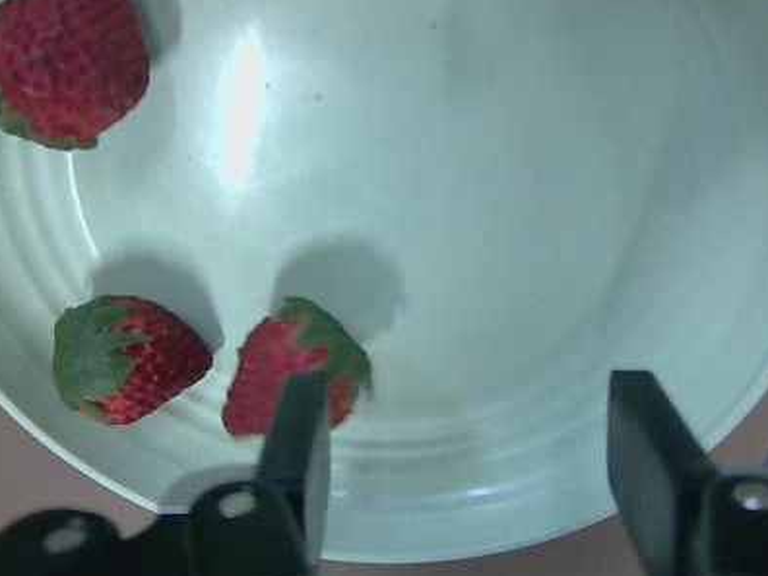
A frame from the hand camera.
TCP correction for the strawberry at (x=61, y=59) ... 7.5 cm left, 6.1 cm up
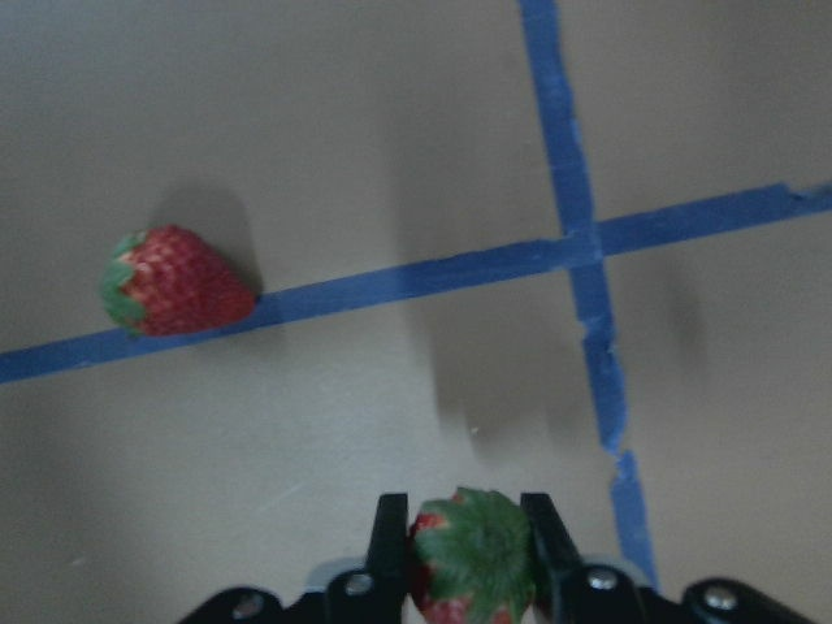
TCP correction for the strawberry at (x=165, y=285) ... 7.6 cm left, 6.5 cm up
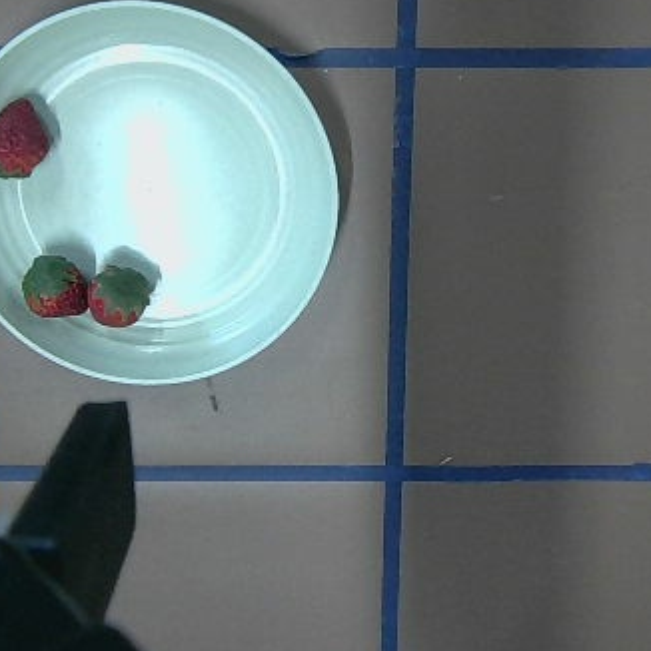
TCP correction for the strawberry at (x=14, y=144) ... 17.6 cm left, 0.0 cm up
